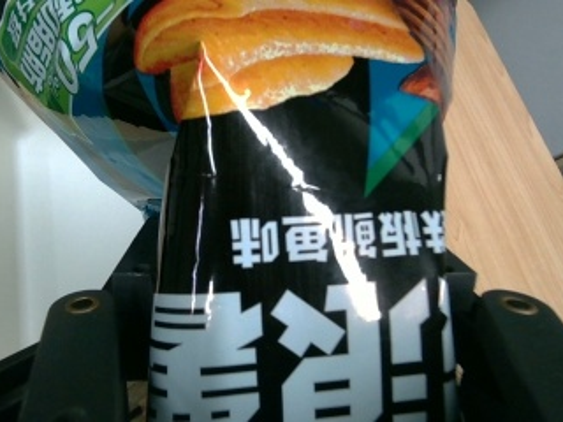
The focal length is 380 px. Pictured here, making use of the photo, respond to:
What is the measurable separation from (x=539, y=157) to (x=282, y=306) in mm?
481

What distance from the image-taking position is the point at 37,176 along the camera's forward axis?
0.236 metres

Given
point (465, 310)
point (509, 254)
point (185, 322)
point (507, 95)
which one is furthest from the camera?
point (507, 95)

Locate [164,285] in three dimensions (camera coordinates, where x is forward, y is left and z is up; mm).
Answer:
(61, 19, -12)

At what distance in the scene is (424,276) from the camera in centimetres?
6.6

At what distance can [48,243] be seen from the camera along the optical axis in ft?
0.736

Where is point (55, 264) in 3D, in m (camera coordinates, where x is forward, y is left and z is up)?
(0.222, 0.139, -0.033)

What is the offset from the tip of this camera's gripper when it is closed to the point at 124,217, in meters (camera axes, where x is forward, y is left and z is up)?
(0.139, 0.105, 0.002)

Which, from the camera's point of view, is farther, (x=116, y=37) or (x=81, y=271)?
(x=81, y=271)

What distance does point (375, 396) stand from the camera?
6.3cm

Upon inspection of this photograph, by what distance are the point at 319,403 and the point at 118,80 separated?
0.064 metres

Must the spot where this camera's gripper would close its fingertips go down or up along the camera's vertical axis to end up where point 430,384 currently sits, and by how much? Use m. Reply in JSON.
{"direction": "down", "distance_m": 0.023}

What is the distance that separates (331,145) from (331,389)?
0.128ft

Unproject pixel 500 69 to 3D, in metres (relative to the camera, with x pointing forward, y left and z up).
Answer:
(0.483, -0.261, 0.170)

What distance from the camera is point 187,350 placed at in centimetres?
5.9

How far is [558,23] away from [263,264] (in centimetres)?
155.8

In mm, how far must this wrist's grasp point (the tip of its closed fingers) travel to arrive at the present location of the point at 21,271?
184

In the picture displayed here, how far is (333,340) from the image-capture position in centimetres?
6.2

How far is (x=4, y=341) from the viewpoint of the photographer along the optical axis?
0.193 metres

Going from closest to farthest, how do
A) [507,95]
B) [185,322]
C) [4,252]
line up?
[185,322], [4,252], [507,95]

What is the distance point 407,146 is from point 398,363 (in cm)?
3.6

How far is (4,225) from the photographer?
21.0 centimetres

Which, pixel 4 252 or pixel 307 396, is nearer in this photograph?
pixel 307 396

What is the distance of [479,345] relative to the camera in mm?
72

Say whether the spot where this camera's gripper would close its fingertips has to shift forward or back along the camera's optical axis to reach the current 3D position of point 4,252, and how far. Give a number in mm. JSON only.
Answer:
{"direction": "forward", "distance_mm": 92}

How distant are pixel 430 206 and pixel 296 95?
0.029 metres

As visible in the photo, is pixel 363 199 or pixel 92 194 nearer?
pixel 363 199
